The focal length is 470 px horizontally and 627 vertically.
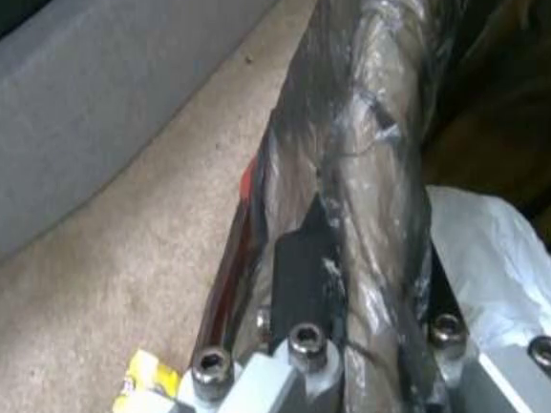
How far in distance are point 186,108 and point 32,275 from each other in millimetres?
258

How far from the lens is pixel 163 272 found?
0.550 meters

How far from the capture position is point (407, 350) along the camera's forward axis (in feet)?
0.305

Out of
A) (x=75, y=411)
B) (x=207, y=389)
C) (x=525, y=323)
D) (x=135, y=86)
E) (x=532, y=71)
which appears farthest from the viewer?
(x=135, y=86)

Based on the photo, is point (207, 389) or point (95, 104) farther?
point (95, 104)

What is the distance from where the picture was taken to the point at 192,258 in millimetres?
551

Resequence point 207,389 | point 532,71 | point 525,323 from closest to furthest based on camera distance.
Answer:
point 207,389, point 525,323, point 532,71

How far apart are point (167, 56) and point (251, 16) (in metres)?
0.152

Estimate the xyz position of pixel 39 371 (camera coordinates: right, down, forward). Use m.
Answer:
(-0.262, 0.139, 0.527)

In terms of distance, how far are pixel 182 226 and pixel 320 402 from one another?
49.4 centimetres

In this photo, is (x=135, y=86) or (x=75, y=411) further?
(x=135, y=86)

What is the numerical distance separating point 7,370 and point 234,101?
0.371 m

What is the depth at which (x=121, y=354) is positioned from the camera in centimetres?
51.6

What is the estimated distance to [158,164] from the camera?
63.0 cm

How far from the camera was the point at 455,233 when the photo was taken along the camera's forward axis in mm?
190

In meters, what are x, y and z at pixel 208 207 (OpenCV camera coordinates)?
(-0.079, 0.002, 0.579)

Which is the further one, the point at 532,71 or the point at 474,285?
the point at 532,71

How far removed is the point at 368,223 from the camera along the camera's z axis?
102 mm

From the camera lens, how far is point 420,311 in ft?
0.340

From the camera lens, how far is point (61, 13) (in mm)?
515

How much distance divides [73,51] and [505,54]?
464mm

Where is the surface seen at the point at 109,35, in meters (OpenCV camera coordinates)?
(-0.188, -0.146, 0.547)

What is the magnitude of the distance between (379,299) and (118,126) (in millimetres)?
560
